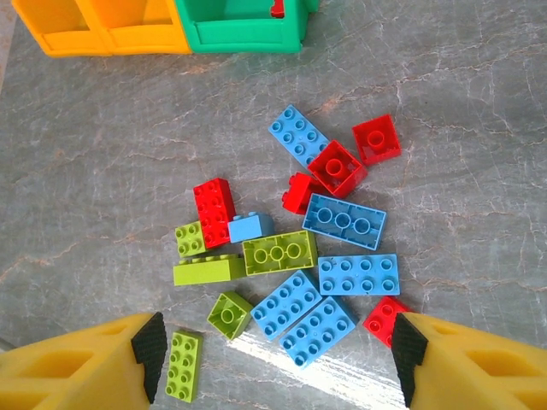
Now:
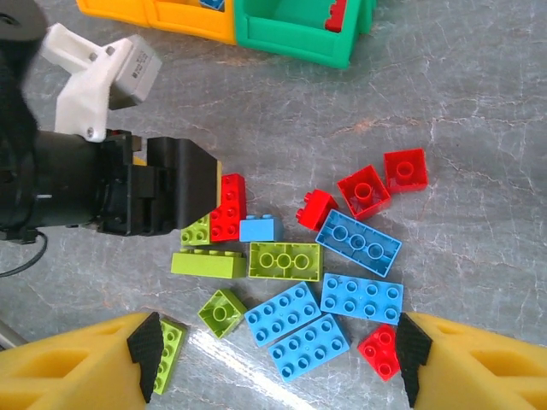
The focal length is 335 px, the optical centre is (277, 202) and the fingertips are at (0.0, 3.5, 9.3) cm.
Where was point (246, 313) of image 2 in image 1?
[252, 310]
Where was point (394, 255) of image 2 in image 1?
[381, 226]
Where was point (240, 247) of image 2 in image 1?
[236, 248]
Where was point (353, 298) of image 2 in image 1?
[349, 277]
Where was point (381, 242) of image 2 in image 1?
[366, 215]
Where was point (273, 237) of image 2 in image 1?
[262, 233]
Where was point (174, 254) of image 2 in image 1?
[175, 268]
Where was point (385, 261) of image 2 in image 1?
[374, 234]
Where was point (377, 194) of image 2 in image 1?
[352, 168]
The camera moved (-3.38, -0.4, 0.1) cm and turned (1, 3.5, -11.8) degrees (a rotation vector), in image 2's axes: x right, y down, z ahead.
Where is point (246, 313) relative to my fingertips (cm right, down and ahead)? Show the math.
In image 1: (252, 310)
Lens distortion: small
Without the rotation = (252, 310) rotated by (-1, -3.5, 11.8) degrees = (209, 308)
Parallax in x = 209 - 246 = -37 px
Pixels from centre = 209 - 277 = -68 px
Depth = (focal length × move right - pixels from centre × move ahead) / parallax = (335 × (-3.38) - (-68) × 0.1) / (-37) = (-1132.3 - (-6.8)) / (-37) = -1125.5 / (-37) = 30.4 cm
Right of the camera = (x - centre x) × depth / focal length = (246 - 277) × 30.4 / 335 = -2.8 cm
Down from the camera = (y - centre y) × depth / focal length = (313 - 202) × 30.4 / 335 = 10.1 cm
Offset = (right, down, depth) - fingertips = (-2.8, 10.1, 30.4) - (0.0, 3.5, 9.3) = (-2.8, 6.6, 21.1) cm
Between the fingers? no
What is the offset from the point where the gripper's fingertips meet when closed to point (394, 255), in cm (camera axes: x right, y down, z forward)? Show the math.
In image 1: (381, 226)
Lens distortion: small
Without the rotation = (381, 226) rotated by (-1, -3.5, 11.8) degrees = (352, 250)
Parallax in x = 352 - 394 = -42 px
Pixels from centre = 352 - 277 = 75 px
Depth = (focal length × move right - pixels from centre × move ahead) / parallax = (335 × (-3.38) - 75 × 0.1) / (-42) = (-1132.3 - 7.5) / (-42) = -1139.8 / (-42) = 27.1 cm
Right of the camera = (x - centre x) × depth / focal length = (394 - 277) × 27.1 / 335 = 9.5 cm
Down from the camera = (y - centre y) × depth / focal length = (255 - 202) × 27.1 / 335 = 4.3 cm
Offset = (right, down, depth) - fingertips = (9.5, 4.3, 27.1) - (0.0, 3.5, 9.3) = (9.5, 0.8, 17.8) cm
Between the fingers? no
